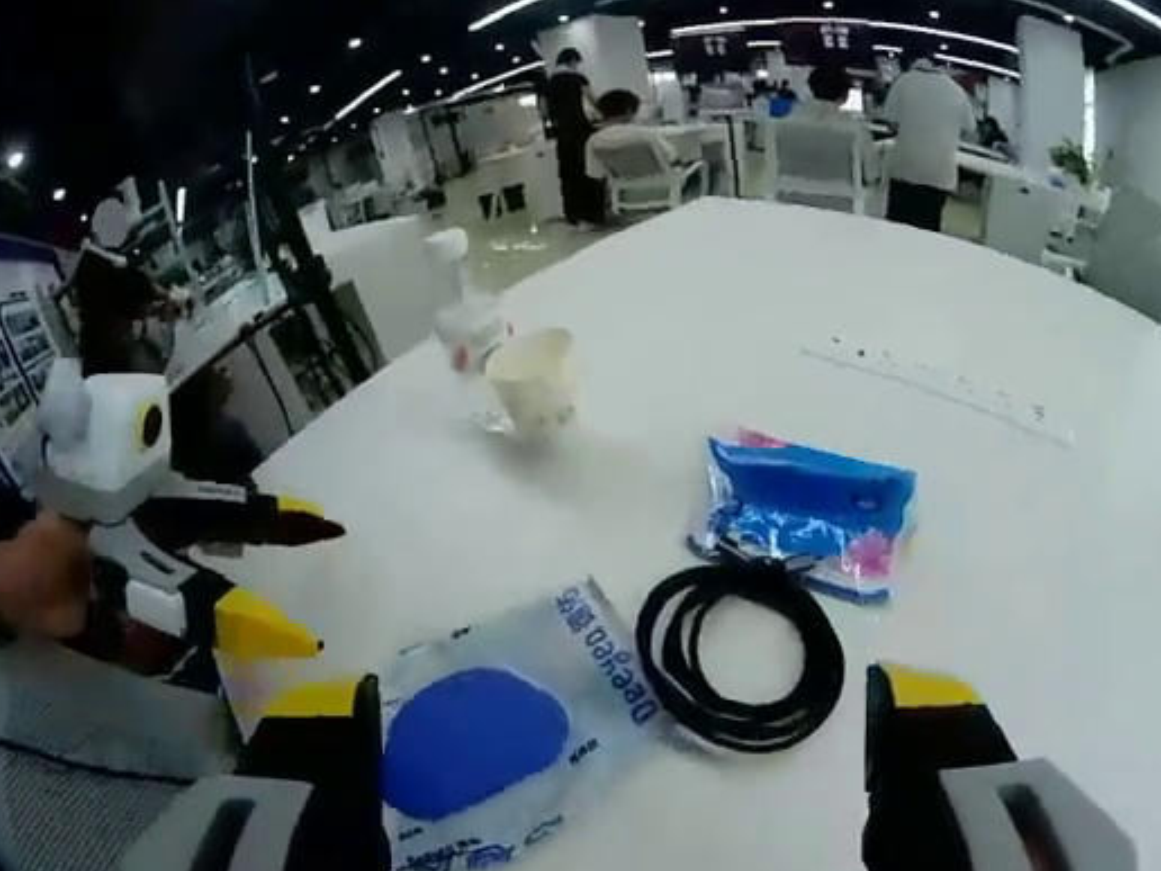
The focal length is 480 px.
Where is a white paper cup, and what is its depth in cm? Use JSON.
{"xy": [529, 372], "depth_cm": 31.9}
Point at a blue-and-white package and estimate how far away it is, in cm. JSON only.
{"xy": [784, 500], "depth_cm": 27.4}
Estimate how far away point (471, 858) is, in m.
0.17
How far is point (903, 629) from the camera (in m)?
0.22
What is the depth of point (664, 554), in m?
0.29
